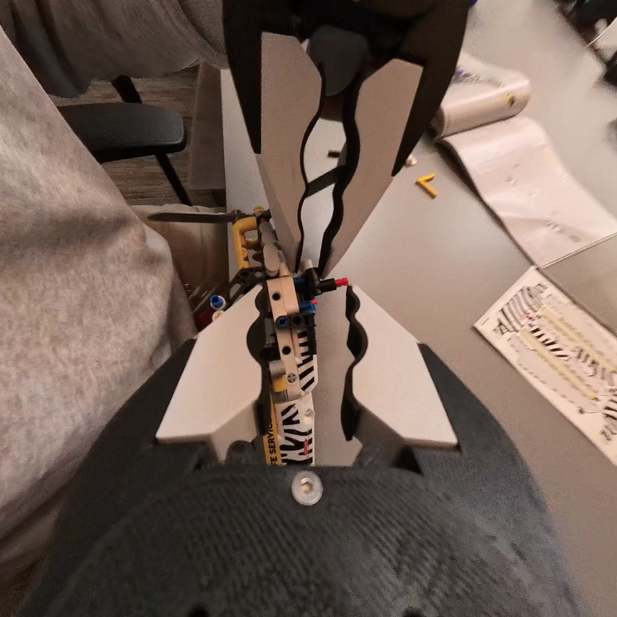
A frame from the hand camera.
Seen from the camera, the zebra sticker sheet at pixel (551,350) lies at a depth of 23.2 cm.
The z-distance from the camera to the instruction booklet at pixel (534,193) is 29.5 cm.
Seen from the camera, point (575,341) lies at a depth of 23.6 cm.
The chair armrest at pixel (127,130) lies at a distance from the instruction booklet at pixel (534,193) of about 50.3 cm.
Of the two, point (133,447) and the lego model at pixel (297,427), the one nearest the camera is point (133,447).
From where the picture was taken, the chair armrest at pixel (127,130) is about 33.4 cm away.
